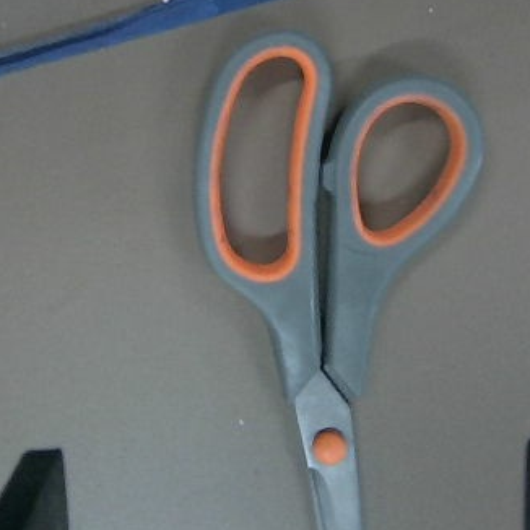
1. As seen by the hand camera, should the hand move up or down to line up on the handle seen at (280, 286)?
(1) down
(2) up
(2) up
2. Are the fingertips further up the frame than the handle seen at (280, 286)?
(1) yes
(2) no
(2) no
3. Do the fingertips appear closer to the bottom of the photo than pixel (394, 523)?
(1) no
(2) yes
(1) no
